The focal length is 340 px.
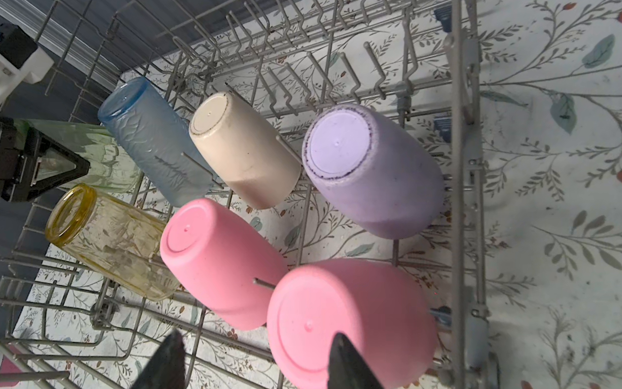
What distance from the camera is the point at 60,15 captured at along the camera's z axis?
0.660 meters

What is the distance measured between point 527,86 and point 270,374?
1.121ft

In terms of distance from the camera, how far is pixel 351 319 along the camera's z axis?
0.577 feet

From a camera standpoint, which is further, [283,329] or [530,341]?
[530,341]

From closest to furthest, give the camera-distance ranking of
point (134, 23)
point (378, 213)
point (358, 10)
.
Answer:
1. point (378, 213)
2. point (358, 10)
3. point (134, 23)

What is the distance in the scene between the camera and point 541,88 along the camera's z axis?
0.316 metres

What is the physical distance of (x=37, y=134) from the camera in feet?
0.897

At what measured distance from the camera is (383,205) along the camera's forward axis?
0.713ft

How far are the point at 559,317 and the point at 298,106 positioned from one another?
0.316 m

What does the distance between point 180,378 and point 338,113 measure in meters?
0.169

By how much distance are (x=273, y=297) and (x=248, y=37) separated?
45.4cm

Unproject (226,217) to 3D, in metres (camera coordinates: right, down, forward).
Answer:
(-0.068, 0.017, 0.258)

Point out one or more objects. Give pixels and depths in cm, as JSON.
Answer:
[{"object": "translucent green cup", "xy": [105, 152], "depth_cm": 38.4}, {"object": "pink cup", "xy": [348, 322], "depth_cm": 17.6}]

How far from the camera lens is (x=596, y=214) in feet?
0.898

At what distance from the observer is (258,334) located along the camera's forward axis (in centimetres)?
36.2

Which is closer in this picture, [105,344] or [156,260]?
[156,260]

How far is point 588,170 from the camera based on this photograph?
284 millimetres

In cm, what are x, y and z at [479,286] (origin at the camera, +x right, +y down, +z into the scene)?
(9.5, 4.9, 22.2)
